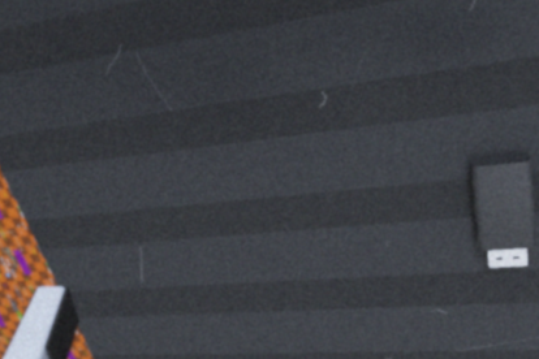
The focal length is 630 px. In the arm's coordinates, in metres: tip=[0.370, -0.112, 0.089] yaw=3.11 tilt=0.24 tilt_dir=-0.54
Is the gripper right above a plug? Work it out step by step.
Plug: pixel (504, 207)
Going straight down, the gripper lands at: (376, 87)
Offset right in the picture ~ 0.050 m
Offset up in the picture ~ -0.041 m
Picture right, in the arm's axes = (cos(yaw), sin(yaw)) = (cos(3.11), sin(3.11)) = (-1.000, 0.032)
Picture up, in the arm's axes = (-sin(yaw), cos(yaw)) = (-0.032, -1.000)
Move = offset right * picture right + offset up * picture up = 0.050 * (-1.000, 0.032) + (-0.041) * (-0.032, -1.000) = (-0.049, 0.043) m
Target = tip + move = (0.370, -0.112) + (-0.049, 0.043) = (0.321, -0.069) m
Length of the move = sqrt((-0.049)**2 + 0.043**2) = 0.065 m
Lined up (within 0.02 m)? 0.065 >= 0.02, so no
